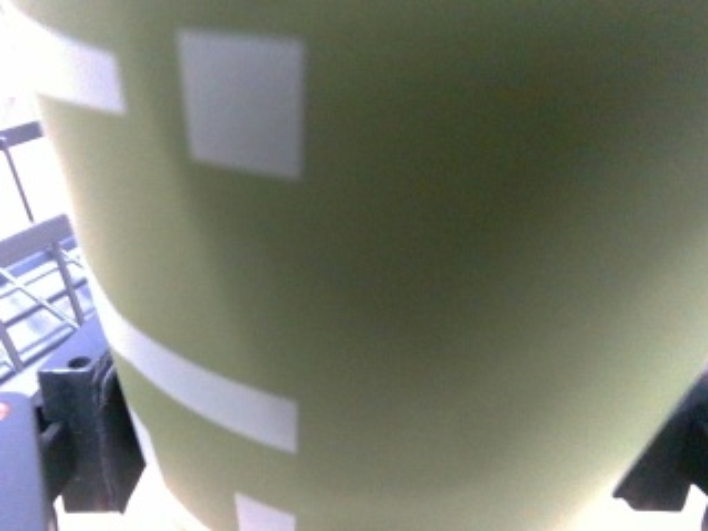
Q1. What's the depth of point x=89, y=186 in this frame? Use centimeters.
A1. The depth is 4.4 cm.

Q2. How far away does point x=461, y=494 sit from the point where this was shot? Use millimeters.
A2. Looks like 55 mm.

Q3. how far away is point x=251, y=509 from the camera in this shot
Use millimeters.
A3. That's 60 mm.

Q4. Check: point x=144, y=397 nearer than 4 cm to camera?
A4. No.

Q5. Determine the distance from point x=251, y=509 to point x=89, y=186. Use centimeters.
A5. Estimated: 4.4 cm.

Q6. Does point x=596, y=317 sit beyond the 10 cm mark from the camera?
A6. No.

